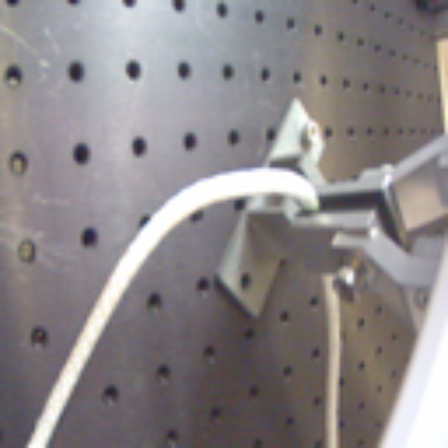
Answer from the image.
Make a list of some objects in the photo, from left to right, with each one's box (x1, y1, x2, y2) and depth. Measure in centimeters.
- metal pegboard: [0, 0, 441, 448]; 13.5 cm
- gray metal bracket: [217, 98, 326, 315]; 17.5 cm

